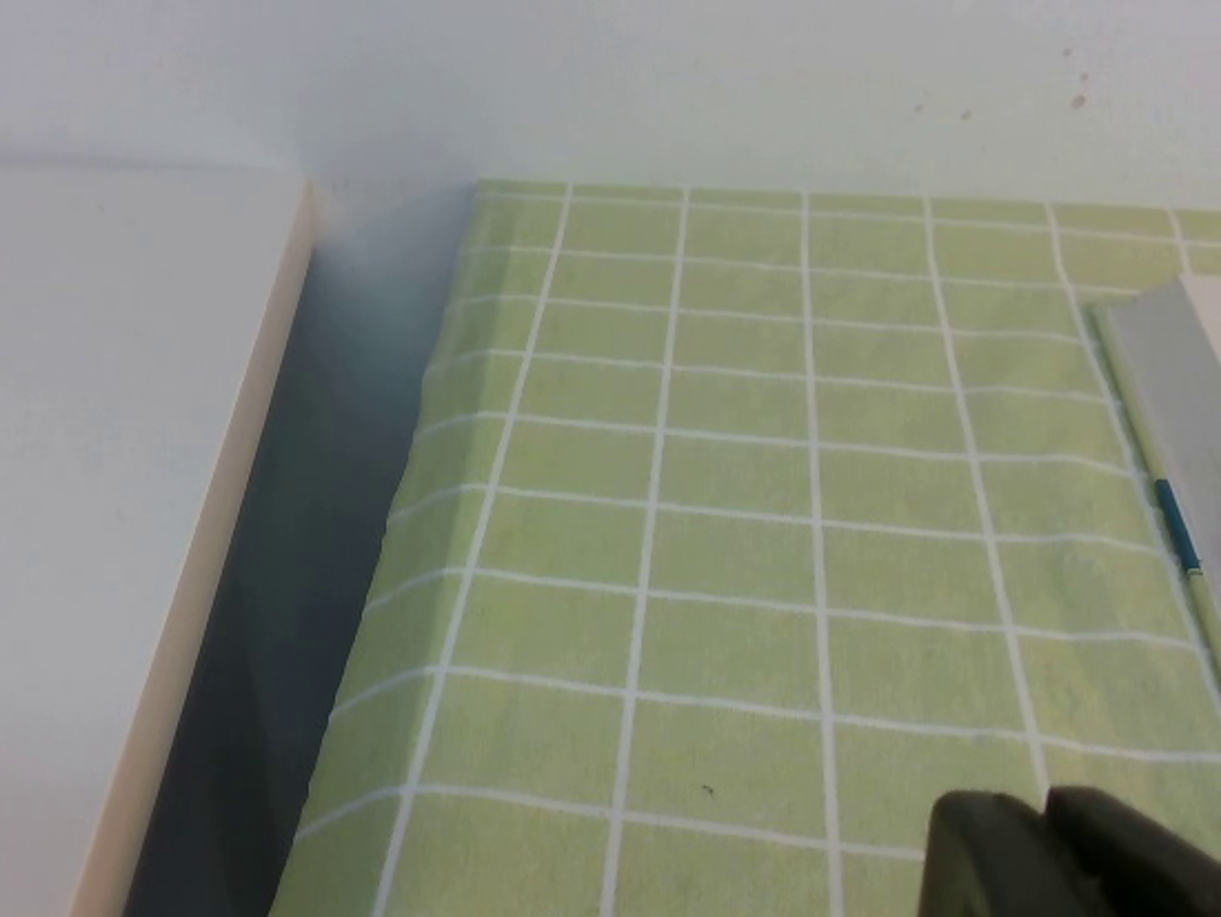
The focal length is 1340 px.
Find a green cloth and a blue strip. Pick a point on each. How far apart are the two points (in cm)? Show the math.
Green cloth: at (902, 593), depth ≈ 35.2 cm
Blue strip: at (1188, 560), depth ≈ 35.6 cm
Difference across the image ≈ 7.6 cm
Depth difference = 35.6 − 35.2 = 0.4 cm
Total distance = √(difference across the image² + depth difference²) = √(7.6² + 0.4²) = 7.6 cm
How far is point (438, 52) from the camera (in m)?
0.499
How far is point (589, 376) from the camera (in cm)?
42.7
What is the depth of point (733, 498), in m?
0.381
